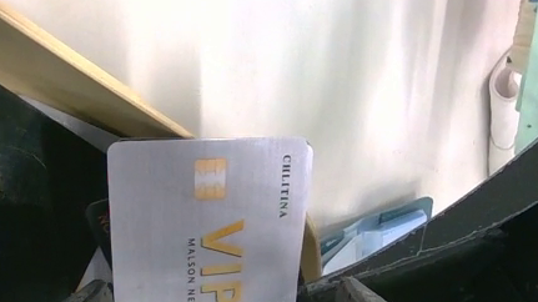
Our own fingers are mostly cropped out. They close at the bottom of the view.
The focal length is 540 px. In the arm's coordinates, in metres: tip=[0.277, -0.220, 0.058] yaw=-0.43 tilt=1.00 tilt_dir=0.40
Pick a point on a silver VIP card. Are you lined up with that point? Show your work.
Silver VIP card: pixel (207, 195)
Where the gripper would land, going straight down: (208, 286)
Gap right in the image ≈ -0.002 m
Gap up in the image ≈ 0.026 m
Image right, in the arm's axes = (cos(yaw), sin(yaw)) = (cos(-0.43), sin(-0.43)) = (0.909, -0.417)
Image up, in the arm's axes = (-sin(yaw), cos(yaw)) = (0.417, 0.909)
Move = gap right · image right + gap up · image up = -0.002 · (0.909, -0.417) + 0.026 · (0.417, 0.909) = (0.009, 0.024) m
Target = tip + move = (0.277, -0.220) + (0.009, 0.024) = (0.286, -0.196) m
Length of the move = √(0.009² + 0.024²) = 0.026 m
Lined up (within 0.02 m)? 0.026 ≥ 0.02, so no
